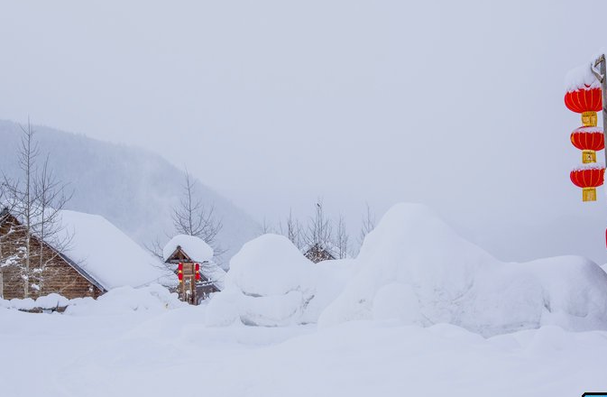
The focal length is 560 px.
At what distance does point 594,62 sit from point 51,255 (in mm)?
27014

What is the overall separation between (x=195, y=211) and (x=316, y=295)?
26042 mm

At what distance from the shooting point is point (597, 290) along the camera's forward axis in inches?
418

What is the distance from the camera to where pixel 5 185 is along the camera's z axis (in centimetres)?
2955

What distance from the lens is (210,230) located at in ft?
131

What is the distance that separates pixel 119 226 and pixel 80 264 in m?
26.7

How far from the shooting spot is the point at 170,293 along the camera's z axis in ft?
113

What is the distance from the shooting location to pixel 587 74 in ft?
42.2

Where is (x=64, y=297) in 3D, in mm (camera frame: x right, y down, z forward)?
(-12321, 5071, 28540)

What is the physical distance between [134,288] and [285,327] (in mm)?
18703

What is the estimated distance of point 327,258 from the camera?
40.4 m

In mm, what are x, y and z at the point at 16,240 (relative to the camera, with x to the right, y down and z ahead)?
(-15293, 2228, 29347)

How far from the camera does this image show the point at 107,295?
28778mm

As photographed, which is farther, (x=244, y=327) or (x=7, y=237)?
(x=7, y=237)

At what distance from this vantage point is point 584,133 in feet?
43.1

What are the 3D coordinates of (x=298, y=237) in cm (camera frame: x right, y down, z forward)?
(-55, 354, 5064)

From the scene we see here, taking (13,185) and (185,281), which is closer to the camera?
(185,281)

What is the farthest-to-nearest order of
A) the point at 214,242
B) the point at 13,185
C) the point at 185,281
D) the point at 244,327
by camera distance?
the point at 214,242
the point at 13,185
the point at 185,281
the point at 244,327

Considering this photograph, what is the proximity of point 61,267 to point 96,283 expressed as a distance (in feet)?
7.25

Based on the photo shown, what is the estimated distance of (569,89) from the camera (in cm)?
1318

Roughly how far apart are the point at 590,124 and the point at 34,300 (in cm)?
2329

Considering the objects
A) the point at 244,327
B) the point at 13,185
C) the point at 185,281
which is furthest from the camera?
the point at 13,185
